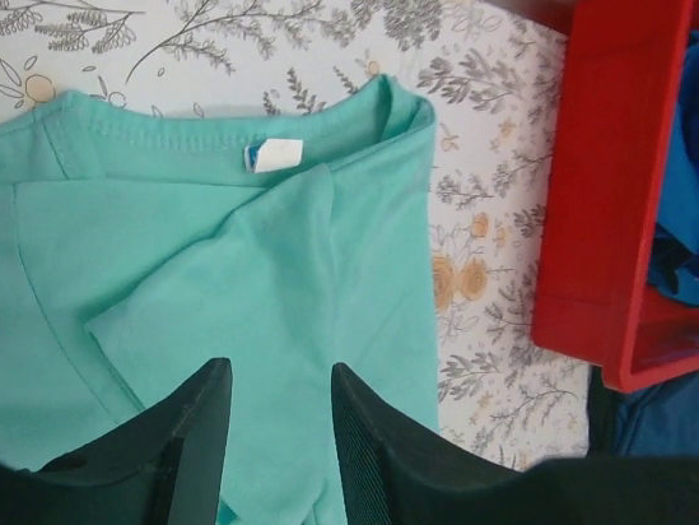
How far forward along the gripper's pointing direction does the red tray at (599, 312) sit relative to the gripper's fingertips?
A. 14.3cm
B. 10.0cm
C. 7.0cm
A
How far forward along the gripper's pointing direction does the teal cloth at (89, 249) sit relative to the gripper's fingertips?
A. 7.2cm
B. 3.5cm
A
Which way, and how far, should the hand shift sideways to be centered on the red tray?
A. right 22.6cm
B. left 22.6cm
A
